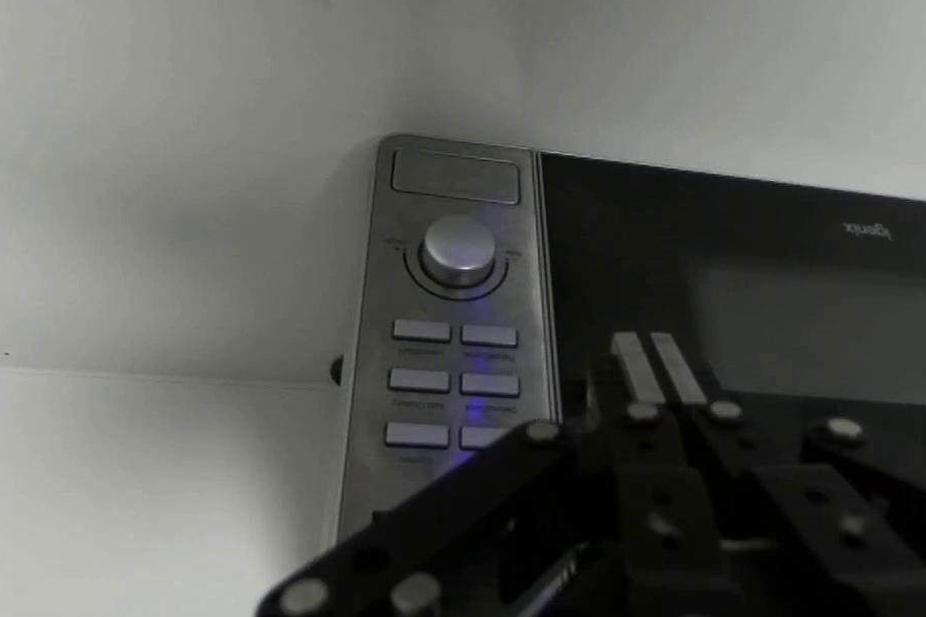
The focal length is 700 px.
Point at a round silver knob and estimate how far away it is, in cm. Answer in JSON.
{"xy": [460, 249], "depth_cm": 28.5}
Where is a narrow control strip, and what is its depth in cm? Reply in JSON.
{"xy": [451, 408], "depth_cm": 25.8}
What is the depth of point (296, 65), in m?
0.313
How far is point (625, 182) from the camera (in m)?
0.348
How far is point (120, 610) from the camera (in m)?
0.459
